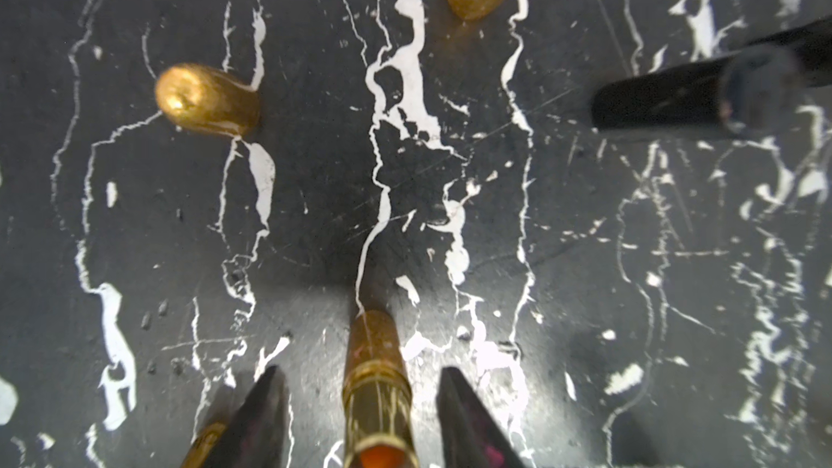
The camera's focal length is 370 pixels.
Input: Give me the fingertip distance to the gold cap at (201, 96).
(1) 178 millimeters
(2) 82 millimeters
Output: (2)
